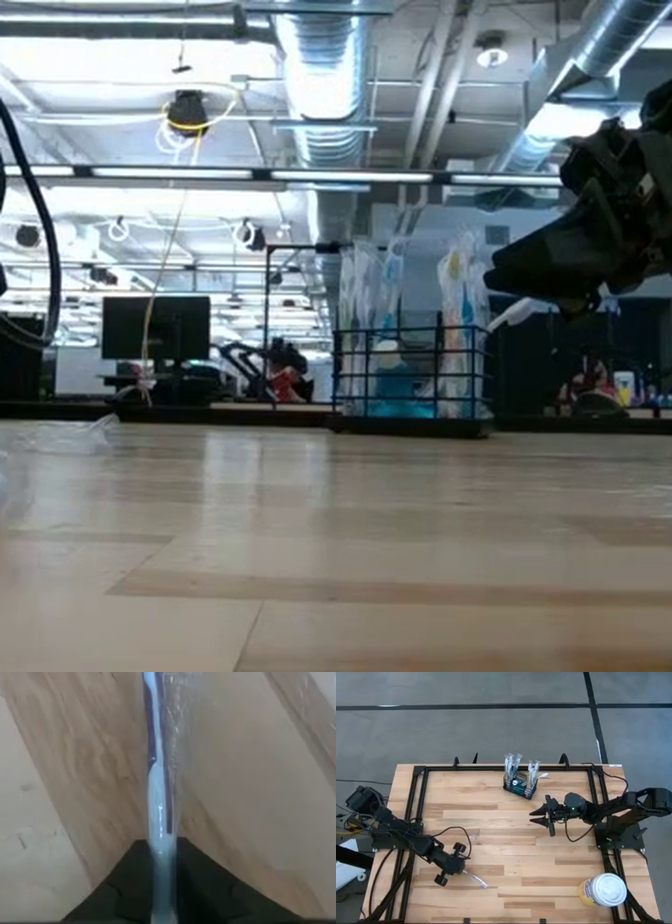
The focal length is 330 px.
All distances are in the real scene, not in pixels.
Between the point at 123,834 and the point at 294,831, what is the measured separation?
5.4 cm

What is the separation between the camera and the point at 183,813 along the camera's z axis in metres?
0.104

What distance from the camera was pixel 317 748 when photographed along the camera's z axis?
0.362ft

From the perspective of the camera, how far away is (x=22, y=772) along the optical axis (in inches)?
4.01

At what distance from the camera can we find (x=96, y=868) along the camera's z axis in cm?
10.1

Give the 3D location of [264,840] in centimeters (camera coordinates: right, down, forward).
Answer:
(3.0, 1.3, 10.7)

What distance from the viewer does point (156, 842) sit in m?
0.097

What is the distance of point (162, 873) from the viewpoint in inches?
3.71

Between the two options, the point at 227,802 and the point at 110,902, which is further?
the point at 227,802

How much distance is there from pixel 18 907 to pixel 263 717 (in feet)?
0.325

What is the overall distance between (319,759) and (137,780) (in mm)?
59

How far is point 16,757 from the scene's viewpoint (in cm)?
10.2

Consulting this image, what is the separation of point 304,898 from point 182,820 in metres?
0.045

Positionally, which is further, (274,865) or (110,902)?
(274,865)

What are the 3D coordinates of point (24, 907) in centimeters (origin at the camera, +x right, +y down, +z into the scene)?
(-4.5, 3.5, 9.9)

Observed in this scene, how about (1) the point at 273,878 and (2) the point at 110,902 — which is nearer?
(2) the point at 110,902

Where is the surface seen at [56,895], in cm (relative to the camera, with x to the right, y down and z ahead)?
(-3.5, 3.1, 10.0)

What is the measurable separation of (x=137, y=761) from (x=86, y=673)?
3.4 centimetres

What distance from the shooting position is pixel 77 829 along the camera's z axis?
10.2 cm

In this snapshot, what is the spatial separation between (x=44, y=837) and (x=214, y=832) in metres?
0.054

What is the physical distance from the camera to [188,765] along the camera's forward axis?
10.5 cm
